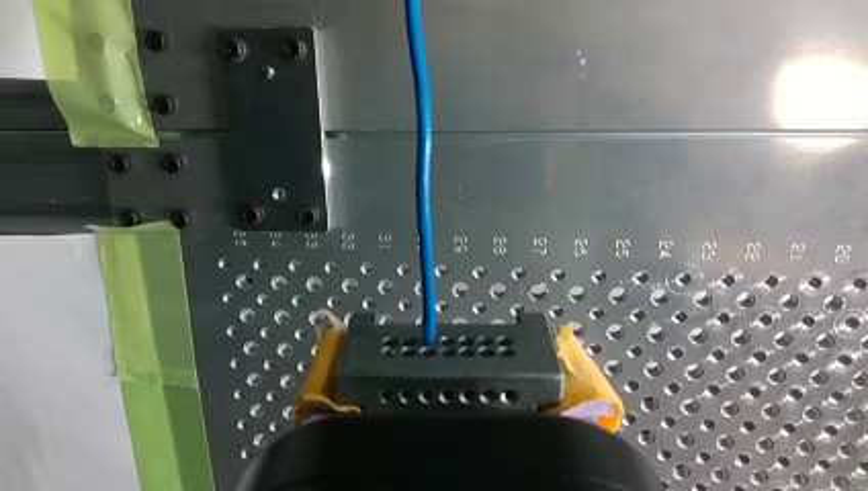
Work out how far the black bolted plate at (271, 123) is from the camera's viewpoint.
Around 30.7 centimetres.
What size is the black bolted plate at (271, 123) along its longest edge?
I'd put the black bolted plate at (271, 123) at 9.7 centimetres.
